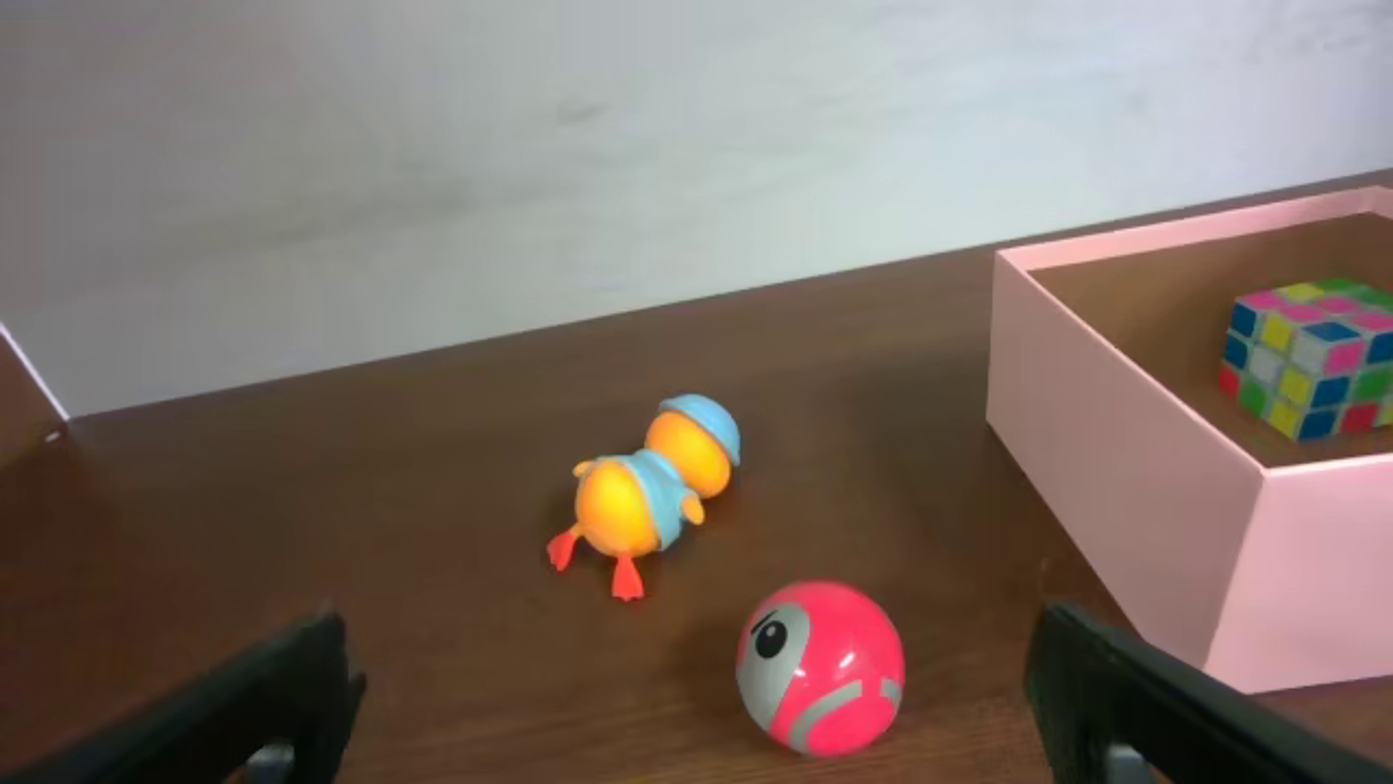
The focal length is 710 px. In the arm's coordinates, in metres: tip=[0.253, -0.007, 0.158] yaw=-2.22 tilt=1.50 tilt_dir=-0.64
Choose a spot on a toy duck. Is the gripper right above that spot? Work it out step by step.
Toy duck: pixel (693, 434)
Spot straight below the gripper: below the image
Error right in the image ≈ -0.023 m
Error up in the image ≈ 0.246 m
Image right, in the arm's axes = (cos(yaw), sin(yaw)) = (cos(-2.22), sin(-2.22)) = (-0.605, -0.797)
Image up, in the arm's axes = (-sin(yaw), cos(yaw)) = (0.797, -0.605)
Move = error right × image right + error up × image up = -0.023 × (-0.605, -0.797) + 0.246 × (0.797, -0.605) = (0.210, -0.130) m
Target = tip + move = (0.253, -0.007) + (0.210, -0.130) = (0.463, -0.137) m
Length of the move = √(0.210² + (-0.130)²) = 0.247 m
Lined up (within 0.02 m)? 0.247 ≥ 0.02, so no
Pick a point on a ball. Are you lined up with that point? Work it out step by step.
Ball: pixel (819, 660)
Spot straight below the gripper: below the image
Error right in the image ≈ 0.021 m
Error up in the image ≈ 0.086 m
Image right, in the arm's axes = (cos(yaw), sin(yaw)) = (cos(-2.22), sin(-2.22)) = (-0.605, -0.797)
Image up, in the arm's axes = (-sin(yaw), cos(yaw)) = (0.797, -0.605)
Move = error right × image right + error up × image up = 0.021 × (-0.605, -0.797) + 0.086 × (0.797, -0.605) = (0.056, -0.069) m
Target = tip + move = (0.253, -0.007) + (0.056, -0.069) = (0.309, -0.076) m
Length of the move = √(0.056² + (-0.069)²) = 0.089 m
Lined up (within 0.02 m)? 0.089 ≥ 0.02, so no
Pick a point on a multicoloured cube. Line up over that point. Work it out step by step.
Multicoloured cube: pixel (1309, 349)
Spot straight below the gripper: below the image
Error right in the image ≈ 0.268 m
Error up in the image ≈ 0.223 m
Image right, in the arm's axes = (cos(yaw), sin(yaw)) = (cos(-2.22), sin(-2.22)) = (-0.605, -0.797)
Image up, in the arm's axes = (-sin(yaw), cos(yaw)) = (0.797, -0.605)
Move = error right × image right + error up × image up = 0.268 × (-0.605, -0.797) + 0.223 × (0.797, -0.605) = (0.016, -0.349) m
Target = tip + move = (0.253, -0.007) + (0.016, -0.349) = (0.269, -0.356) m
Length of the move = √(0.016² + (-0.349)²) = 0.349 m
Lined up before moving (within 0.02 m)? 0.349 ≥ 0.02, so no
